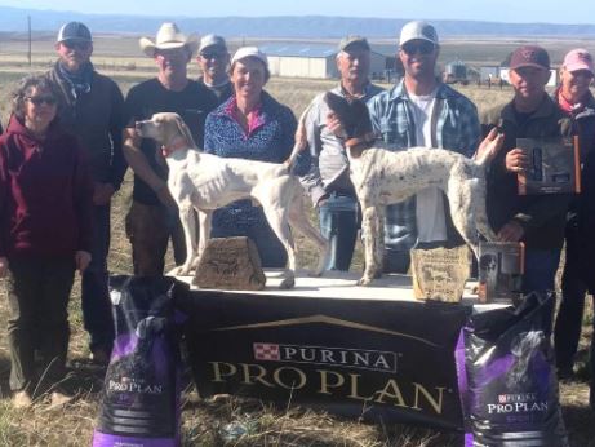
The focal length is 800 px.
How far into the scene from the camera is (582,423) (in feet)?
16.7

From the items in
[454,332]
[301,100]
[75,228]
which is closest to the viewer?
[454,332]

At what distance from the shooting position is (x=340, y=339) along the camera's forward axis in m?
4.52

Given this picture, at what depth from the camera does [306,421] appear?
508 centimetres

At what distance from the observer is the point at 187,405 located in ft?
17.7

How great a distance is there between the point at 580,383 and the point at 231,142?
3095 millimetres

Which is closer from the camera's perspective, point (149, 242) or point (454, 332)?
point (454, 332)

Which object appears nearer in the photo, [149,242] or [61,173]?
[61,173]

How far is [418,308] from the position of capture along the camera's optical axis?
14.0ft

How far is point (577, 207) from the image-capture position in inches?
199

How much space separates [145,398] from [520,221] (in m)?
2.35

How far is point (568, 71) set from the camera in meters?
5.52

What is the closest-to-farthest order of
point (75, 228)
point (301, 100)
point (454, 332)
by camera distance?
point (454, 332) < point (75, 228) < point (301, 100)

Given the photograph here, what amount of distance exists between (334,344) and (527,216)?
1360 millimetres

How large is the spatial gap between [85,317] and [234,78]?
2.27 metres

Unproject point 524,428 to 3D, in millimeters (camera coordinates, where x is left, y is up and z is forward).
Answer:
(-1084, -977, 3782)

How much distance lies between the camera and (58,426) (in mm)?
5031

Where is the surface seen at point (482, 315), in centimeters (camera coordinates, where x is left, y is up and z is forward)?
(-90, -45, 389)

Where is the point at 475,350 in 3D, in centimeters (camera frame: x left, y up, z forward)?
(-89, -63, 396)

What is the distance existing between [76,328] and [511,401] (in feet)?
14.1

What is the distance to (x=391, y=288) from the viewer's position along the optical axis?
4504 mm

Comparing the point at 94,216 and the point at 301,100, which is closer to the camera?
the point at 94,216

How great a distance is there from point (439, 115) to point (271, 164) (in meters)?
1.06
